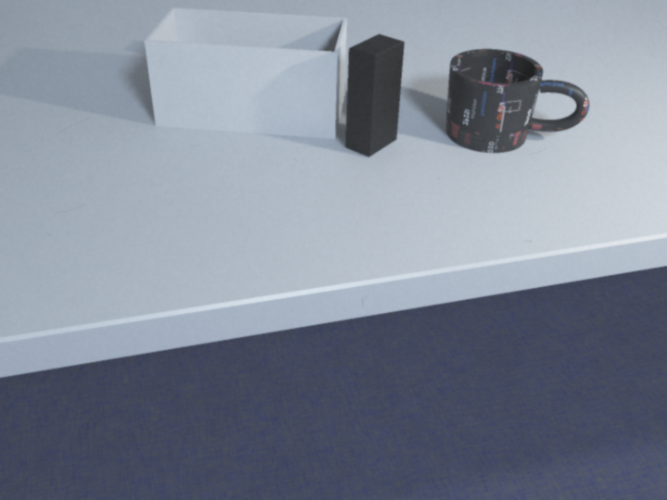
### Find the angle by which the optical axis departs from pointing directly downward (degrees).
53

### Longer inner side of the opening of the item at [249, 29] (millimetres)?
144

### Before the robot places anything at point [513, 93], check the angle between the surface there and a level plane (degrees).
88

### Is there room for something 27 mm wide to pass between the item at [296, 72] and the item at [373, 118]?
No

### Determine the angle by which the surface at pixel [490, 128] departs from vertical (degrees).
4

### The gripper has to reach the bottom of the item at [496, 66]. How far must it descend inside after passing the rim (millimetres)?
54

